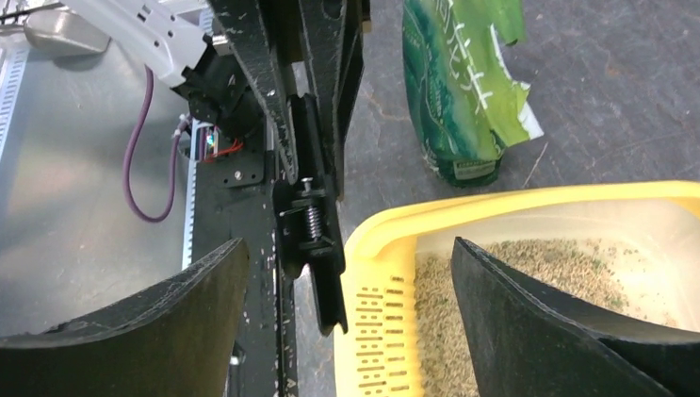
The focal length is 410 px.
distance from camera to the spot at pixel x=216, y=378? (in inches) 4.5 in
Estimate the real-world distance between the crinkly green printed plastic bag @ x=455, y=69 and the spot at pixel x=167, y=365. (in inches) 13.5 in
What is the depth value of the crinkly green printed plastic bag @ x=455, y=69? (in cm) 36.3 cm
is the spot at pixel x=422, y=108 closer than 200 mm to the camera no
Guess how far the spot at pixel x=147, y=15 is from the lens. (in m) 0.417 m
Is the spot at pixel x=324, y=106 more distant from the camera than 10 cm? yes
